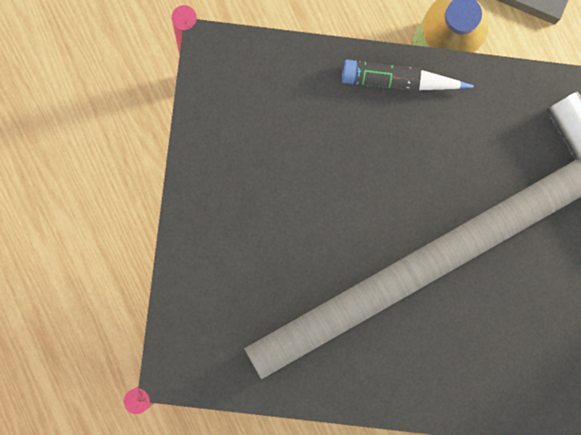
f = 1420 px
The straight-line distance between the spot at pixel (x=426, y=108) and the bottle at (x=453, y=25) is 16 cm.
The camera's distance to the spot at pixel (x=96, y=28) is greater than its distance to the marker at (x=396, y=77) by 28 cm.
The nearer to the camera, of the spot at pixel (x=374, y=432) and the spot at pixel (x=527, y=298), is the spot at pixel (x=527, y=298).
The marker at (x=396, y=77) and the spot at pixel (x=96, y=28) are 38 cm apart.
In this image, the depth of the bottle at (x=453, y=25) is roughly 118 cm.
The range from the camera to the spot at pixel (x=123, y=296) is 129 cm.
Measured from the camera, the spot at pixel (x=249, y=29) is 105 cm away.
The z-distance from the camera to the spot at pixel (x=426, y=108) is 105 cm.
